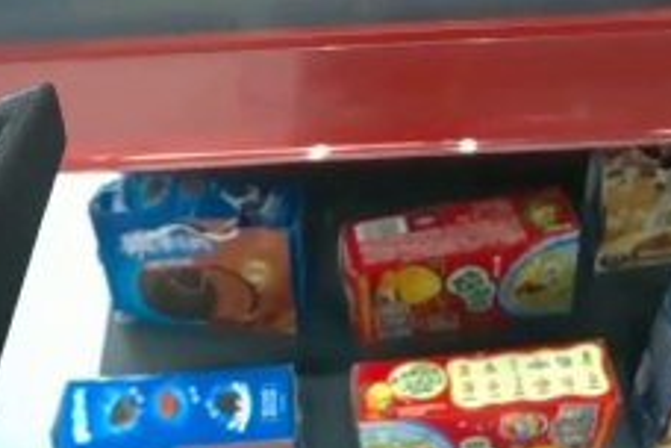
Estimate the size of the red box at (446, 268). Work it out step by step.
Actual size ≈ 14.0 cm
Edge pixels: (346, 284), (579, 249)
Size in pixels = √((579 − 346)² + (284 − 249)²) = 236 px
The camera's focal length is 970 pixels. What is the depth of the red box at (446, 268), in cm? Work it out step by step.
Depth = focal length × actual size ÷ size in pixels = 970 × 14.0 ÷ 236 = 57.5 cm
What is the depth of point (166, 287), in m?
0.62
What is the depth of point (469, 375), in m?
0.54
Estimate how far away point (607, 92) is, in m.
0.26
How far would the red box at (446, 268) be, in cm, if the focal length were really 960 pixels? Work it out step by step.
Depth = focal length × actual size ÷ size in pixels = 960 × 14.0 ÷ 236 = 56.9 cm
